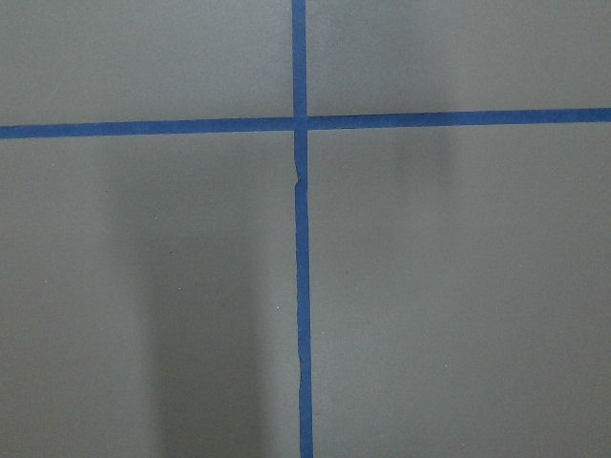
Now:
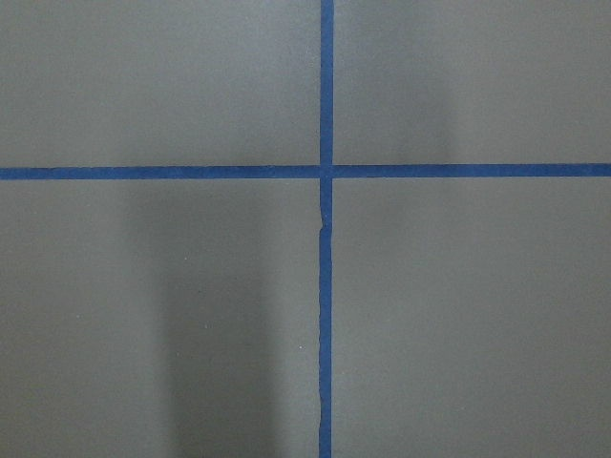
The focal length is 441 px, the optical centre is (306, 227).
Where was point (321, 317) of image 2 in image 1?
[298, 275]
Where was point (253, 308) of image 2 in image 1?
[228, 268]
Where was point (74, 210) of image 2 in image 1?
[39, 169]
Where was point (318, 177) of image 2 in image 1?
[292, 130]
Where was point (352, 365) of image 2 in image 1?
[332, 325]
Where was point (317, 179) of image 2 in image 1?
[291, 132]
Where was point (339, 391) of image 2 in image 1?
[319, 352]
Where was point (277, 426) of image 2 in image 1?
[255, 389]
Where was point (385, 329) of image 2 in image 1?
[365, 287]
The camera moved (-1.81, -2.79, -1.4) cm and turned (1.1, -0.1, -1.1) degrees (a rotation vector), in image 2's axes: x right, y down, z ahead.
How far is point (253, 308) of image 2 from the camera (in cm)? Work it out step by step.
Match in image 1: (228, 268)
Lens distortion: small
With the camera's turn undone = (228, 268) rotated by (-1.1, 0.1, 1.1) degrees = (228, 275)
Shift in y = 275 − 308 = -33 px
Pixels from centre = 275 − 227 = 48 px
Depth = (focal length × move down − pixels from centre × move ahead) / shift = (441 × (-2.79) − 48 × (-1.4)) / (-33) = (-1230.39 − (-67.2)) / (-33) = -1163.19 / (-33) = 35.2 cm
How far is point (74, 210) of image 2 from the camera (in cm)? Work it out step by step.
Match in image 1: (39, 169)
Lens distortion: small
With the camera's turn undone = (39, 169) rotated by (-1.1, 0.1, 1.1) degrees = (42, 173)
Shift in y = 173 − 210 = -37 px
Pixels from centre = 173 − 227 = -54 px
Depth = (focal length × move down − pixels from centre × move ahead) / shift = (441 × (-2.79) − (-54) × (-1.4)) / (-37) = (-1230.39 − 75.6) / (-37) = -1305.99 / (-37) = 35.3 cm
